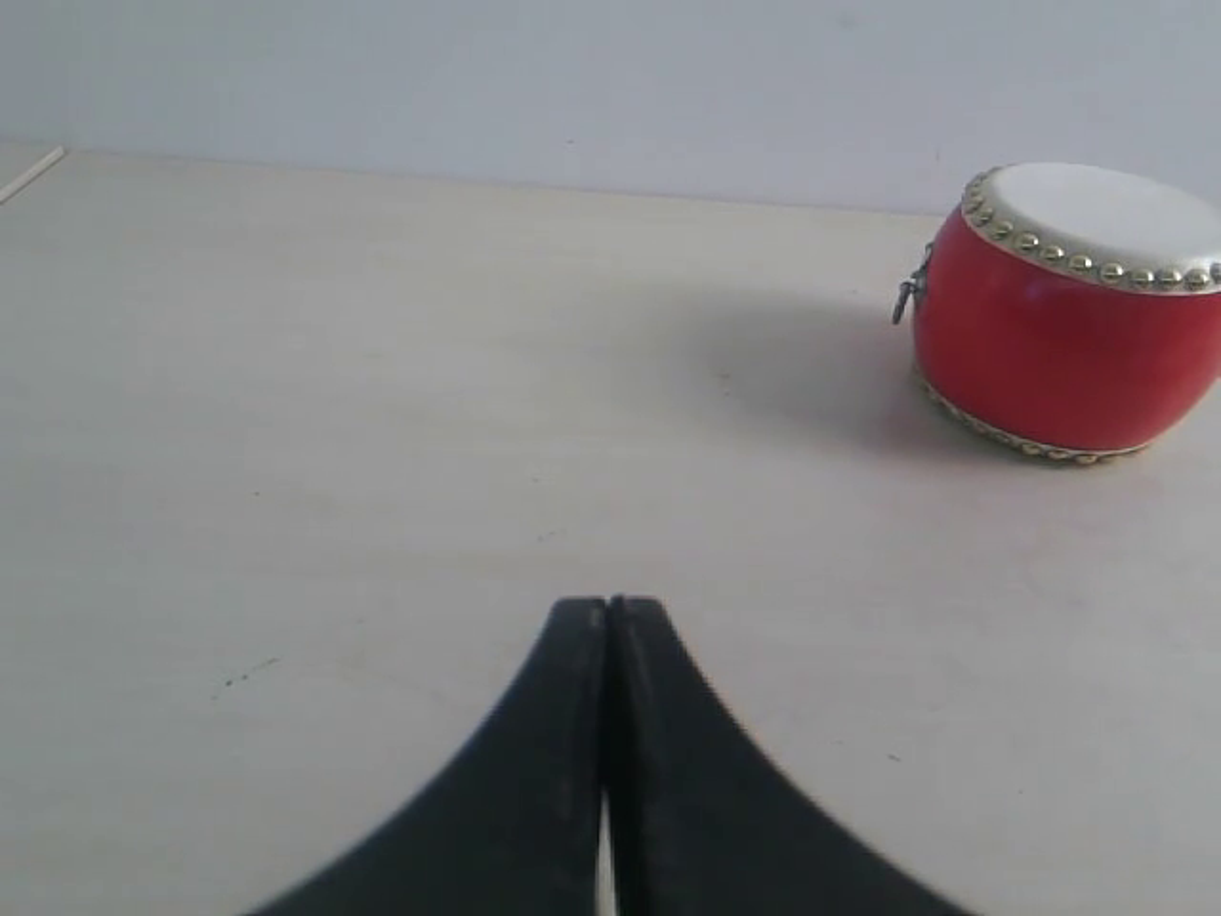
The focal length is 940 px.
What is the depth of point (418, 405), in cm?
45.4
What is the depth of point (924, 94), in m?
0.64
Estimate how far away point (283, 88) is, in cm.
64.0
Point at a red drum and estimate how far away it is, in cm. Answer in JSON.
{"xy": [1065, 291], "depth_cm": 39.4}
